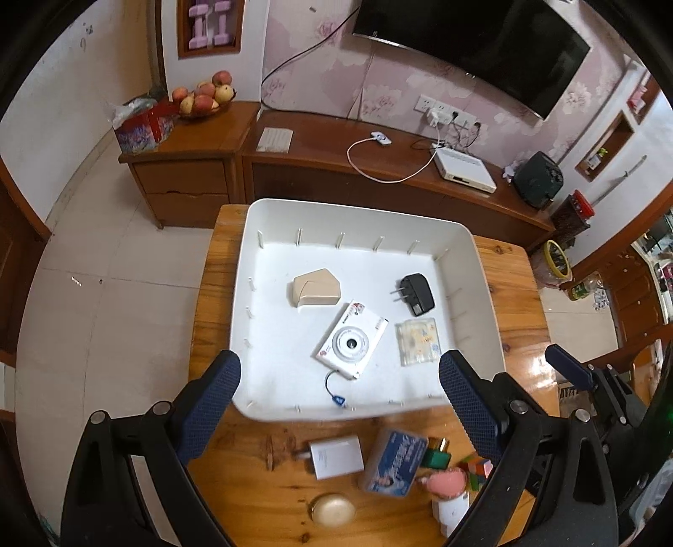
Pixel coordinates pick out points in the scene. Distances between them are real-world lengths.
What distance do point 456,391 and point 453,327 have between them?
0.961 ft

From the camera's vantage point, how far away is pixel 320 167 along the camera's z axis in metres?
0.893

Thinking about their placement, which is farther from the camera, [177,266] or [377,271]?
[177,266]

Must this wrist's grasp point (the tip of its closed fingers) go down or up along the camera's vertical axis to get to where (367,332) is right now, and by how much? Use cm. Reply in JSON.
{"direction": "down", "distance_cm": 2.7}

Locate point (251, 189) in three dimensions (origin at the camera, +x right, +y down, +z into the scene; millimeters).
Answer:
(-358, -384, 985)

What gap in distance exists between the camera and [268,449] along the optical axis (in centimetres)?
24.2

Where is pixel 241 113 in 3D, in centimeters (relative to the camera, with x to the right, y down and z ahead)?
(-36.4, -63.8, 78.2)

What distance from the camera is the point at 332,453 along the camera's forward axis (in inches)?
9.15

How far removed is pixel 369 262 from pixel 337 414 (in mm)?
224

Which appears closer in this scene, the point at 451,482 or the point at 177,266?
the point at 451,482

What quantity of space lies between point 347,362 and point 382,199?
0.900 meters

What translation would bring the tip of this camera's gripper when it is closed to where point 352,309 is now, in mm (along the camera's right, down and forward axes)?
(18, 0, 186)

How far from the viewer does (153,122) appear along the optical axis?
555 mm

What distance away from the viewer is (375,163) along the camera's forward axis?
3.054 ft

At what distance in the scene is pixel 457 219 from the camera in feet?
3.766

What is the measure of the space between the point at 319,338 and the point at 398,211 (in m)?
0.946

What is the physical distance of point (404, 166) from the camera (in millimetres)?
968

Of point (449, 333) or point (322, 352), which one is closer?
point (322, 352)

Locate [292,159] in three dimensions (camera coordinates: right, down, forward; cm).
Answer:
(-16.6, -44.6, 86.0)

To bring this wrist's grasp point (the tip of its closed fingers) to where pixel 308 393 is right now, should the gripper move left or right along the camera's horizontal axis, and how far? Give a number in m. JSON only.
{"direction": "left", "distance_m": 0.033}

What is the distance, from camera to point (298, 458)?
0.244m

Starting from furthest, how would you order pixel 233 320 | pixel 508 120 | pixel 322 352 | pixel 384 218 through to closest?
pixel 508 120
pixel 384 218
pixel 322 352
pixel 233 320

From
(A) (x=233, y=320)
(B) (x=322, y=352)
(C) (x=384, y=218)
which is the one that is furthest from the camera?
(C) (x=384, y=218)

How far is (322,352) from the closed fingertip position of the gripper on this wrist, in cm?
16.1

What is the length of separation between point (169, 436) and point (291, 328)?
0.835 feet

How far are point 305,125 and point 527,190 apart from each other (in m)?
1.215

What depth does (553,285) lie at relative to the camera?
1.156 metres
